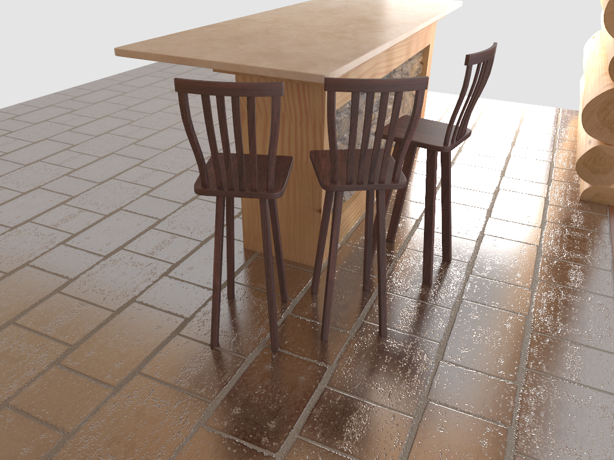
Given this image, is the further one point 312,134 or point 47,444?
point 312,134

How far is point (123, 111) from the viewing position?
5.92 metres

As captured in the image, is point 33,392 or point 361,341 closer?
point 33,392

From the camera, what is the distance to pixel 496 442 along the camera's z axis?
2169mm

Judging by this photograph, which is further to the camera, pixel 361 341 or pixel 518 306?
pixel 518 306

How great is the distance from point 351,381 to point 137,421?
0.95 metres

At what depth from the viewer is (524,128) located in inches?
222

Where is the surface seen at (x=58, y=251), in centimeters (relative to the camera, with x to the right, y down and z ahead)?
(-157, 14, 336)

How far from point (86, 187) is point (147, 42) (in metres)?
1.71

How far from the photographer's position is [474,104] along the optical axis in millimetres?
2795

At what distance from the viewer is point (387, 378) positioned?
247 cm

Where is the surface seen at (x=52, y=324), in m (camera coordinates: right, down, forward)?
(-1.32, 0.49, 2.75)

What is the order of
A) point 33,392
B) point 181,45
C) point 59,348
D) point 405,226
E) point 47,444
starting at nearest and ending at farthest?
point 47,444, point 33,392, point 59,348, point 181,45, point 405,226

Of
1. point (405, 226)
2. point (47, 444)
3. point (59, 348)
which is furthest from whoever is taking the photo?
point (405, 226)

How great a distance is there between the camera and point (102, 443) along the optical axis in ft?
6.99

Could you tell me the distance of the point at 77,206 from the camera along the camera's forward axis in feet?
12.8

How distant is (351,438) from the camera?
2171mm

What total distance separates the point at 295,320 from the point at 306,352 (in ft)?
0.83

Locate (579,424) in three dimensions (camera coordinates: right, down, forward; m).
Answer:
(1.15, 0.83, 2.25)

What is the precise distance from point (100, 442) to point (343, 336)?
1213 mm

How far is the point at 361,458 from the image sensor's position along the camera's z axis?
6.86 ft

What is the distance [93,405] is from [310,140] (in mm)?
1667

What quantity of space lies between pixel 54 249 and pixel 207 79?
172 inches
